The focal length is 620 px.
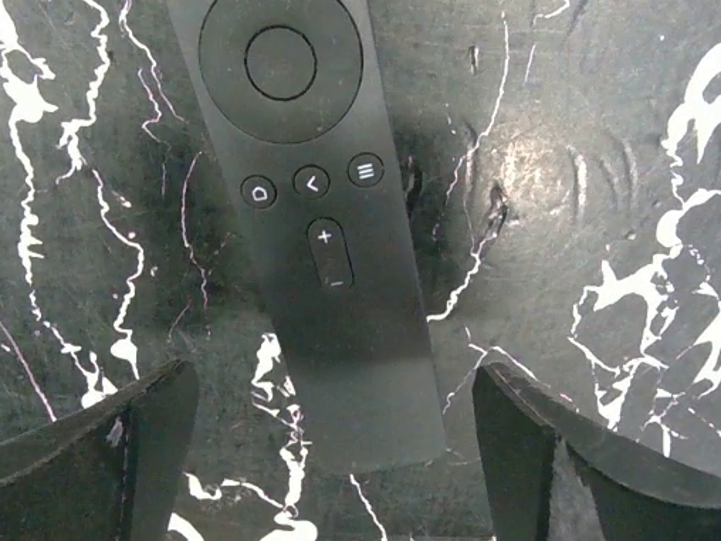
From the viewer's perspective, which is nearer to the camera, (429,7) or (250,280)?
(429,7)

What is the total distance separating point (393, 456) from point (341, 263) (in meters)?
0.066

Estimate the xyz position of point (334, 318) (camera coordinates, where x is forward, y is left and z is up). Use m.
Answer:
(0.154, 0.007, -0.012)

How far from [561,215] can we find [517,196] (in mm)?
13

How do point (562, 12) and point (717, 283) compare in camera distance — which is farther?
point (717, 283)

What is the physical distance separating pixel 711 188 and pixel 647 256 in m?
0.022

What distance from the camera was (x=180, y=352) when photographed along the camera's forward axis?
0.567ft

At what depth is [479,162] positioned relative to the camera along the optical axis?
148 millimetres

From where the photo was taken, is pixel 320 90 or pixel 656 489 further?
pixel 320 90

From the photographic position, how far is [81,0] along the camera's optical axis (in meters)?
0.129

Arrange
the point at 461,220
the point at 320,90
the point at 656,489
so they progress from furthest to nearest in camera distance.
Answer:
the point at 461,220 → the point at 320,90 → the point at 656,489

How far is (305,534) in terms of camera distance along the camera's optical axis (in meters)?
0.212

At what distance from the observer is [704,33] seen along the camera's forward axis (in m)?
0.134

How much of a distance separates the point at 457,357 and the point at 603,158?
6.6 centimetres

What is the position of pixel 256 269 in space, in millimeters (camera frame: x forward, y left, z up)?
(146, 25, 0)

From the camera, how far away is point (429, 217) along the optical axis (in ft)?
0.507

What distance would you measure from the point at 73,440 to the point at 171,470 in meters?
0.041

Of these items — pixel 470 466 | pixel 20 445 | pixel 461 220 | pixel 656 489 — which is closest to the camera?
pixel 656 489

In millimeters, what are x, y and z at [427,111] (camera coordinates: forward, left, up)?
(142, -15, 36)

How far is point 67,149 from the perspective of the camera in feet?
0.473

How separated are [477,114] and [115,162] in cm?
8.5

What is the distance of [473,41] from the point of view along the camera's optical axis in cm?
13.5

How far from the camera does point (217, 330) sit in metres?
0.170
